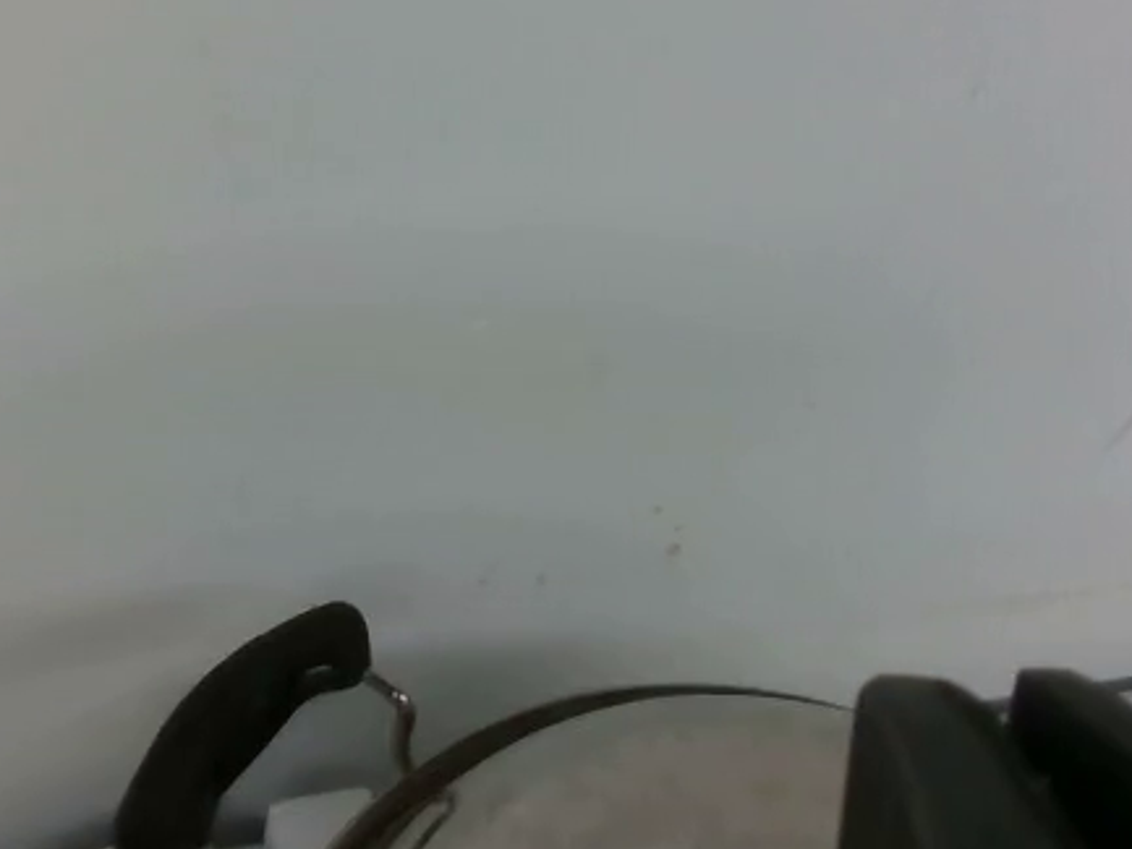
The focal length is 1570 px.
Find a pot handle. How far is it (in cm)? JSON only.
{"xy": [315, 651], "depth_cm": 40.0}
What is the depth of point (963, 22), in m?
0.377
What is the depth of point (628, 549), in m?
0.482
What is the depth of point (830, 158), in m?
0.396
